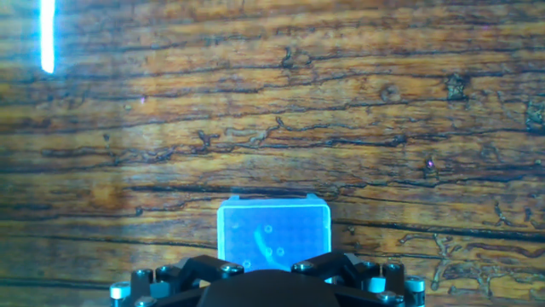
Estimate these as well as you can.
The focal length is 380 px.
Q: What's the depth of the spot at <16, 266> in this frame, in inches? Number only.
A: 13.9
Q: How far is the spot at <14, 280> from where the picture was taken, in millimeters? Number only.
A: 354
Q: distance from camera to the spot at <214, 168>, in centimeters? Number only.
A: 35.1
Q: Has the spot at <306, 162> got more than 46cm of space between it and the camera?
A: nope
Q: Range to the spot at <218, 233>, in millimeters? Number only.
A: 291
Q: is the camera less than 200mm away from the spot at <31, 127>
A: nope
